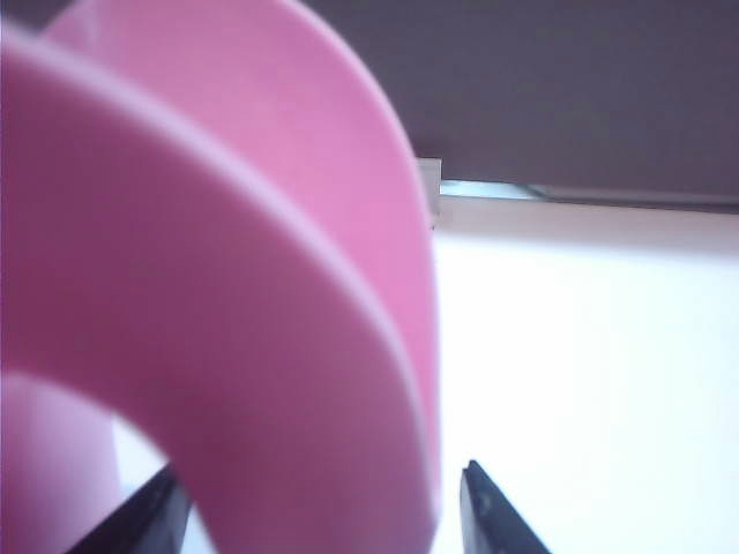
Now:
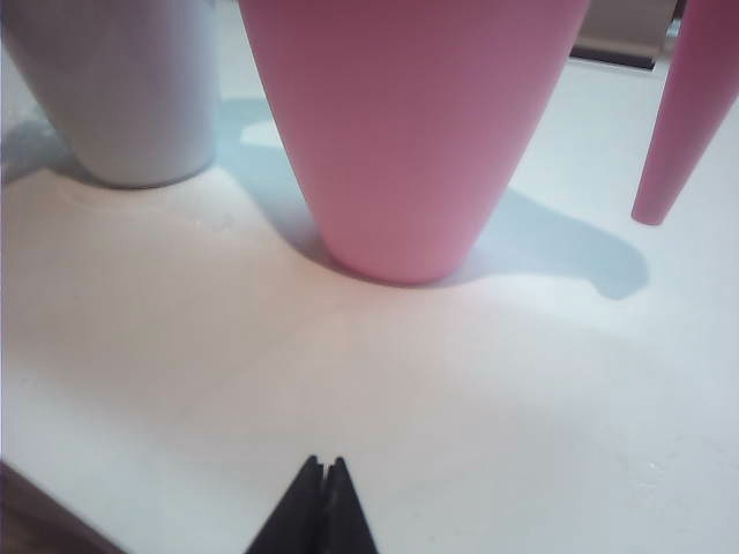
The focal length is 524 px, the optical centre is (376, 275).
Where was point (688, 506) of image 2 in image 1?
out of view
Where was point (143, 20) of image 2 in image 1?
out of view
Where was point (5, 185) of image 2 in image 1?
out of view
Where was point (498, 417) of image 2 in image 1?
out of view
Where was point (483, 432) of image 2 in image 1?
out of view
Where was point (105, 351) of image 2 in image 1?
out of view
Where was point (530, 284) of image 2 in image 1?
out of view
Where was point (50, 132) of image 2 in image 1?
out of view
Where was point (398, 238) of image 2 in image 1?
out of view
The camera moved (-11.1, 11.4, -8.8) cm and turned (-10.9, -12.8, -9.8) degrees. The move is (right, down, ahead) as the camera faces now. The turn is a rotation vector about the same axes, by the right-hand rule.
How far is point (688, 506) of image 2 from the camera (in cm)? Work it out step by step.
In image 1: out of view, so can't triangulate
Estimated depth ≈ 18.0 cm
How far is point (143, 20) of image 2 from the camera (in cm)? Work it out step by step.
In image 1: out of view, so can't triangulate
Estimated depth ≈ 27.5 cm
